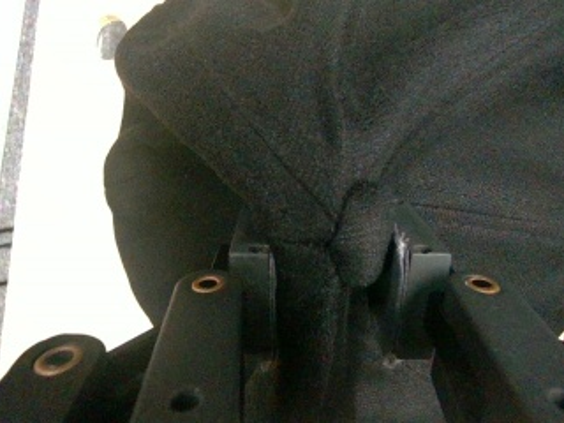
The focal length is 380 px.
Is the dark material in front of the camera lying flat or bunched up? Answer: It is bunched up, with folds gathered between the gripper's fingers.
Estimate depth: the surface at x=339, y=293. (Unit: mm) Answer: 85 mm
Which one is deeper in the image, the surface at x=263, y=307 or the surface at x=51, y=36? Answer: the surface at x=51, y=36
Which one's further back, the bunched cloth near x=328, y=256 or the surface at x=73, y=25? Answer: the surface at x=73, y=25
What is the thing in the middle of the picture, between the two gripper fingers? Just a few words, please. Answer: dark piece of fabric
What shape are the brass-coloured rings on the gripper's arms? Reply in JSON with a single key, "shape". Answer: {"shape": "round"}
